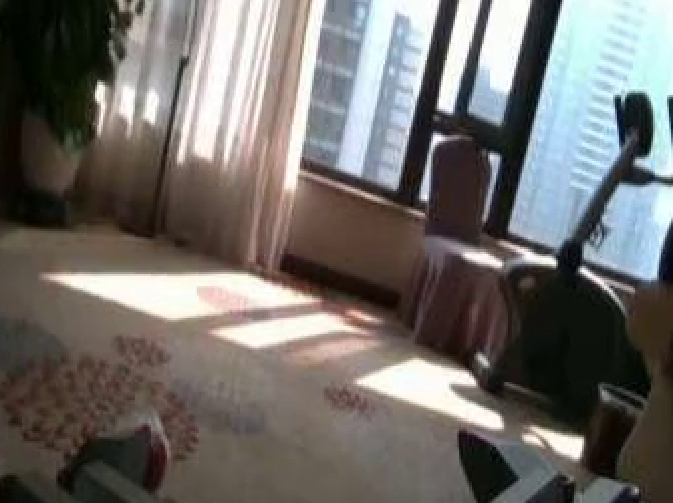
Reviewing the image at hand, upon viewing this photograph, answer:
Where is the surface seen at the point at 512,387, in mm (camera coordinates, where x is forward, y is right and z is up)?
(3417, 874, -511)

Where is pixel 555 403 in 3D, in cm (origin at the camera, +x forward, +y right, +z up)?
(342.9, 108.4, -57.0)

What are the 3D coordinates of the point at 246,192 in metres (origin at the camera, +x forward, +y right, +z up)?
(3.887, -0.542, 0.266)

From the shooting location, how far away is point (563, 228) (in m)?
4.347

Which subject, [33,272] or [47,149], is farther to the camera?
[47,149]

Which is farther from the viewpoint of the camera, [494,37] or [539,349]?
[494,37]

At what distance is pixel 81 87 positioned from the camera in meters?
3.053

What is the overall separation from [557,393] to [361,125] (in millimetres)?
1654

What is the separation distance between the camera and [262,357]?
2.638 m

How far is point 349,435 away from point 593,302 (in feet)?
5.616

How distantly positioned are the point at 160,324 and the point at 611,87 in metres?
3.134

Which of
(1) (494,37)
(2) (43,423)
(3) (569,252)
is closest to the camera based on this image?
(2) (43,423)

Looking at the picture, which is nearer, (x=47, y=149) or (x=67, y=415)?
(x=67, y=415)

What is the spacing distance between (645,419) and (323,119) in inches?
90.54

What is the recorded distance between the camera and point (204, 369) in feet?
7.626

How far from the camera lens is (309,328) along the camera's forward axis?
3193mm

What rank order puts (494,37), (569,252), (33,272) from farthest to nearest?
(494,37) > (569,252) > (33,272)

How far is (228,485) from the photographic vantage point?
1.712 meters

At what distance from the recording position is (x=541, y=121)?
4259 millimetres

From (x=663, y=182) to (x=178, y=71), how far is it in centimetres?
259.5

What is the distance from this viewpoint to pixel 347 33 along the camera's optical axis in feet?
13.419

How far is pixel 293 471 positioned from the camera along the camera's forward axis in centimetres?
191.1

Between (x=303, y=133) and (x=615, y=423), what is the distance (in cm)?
207.5
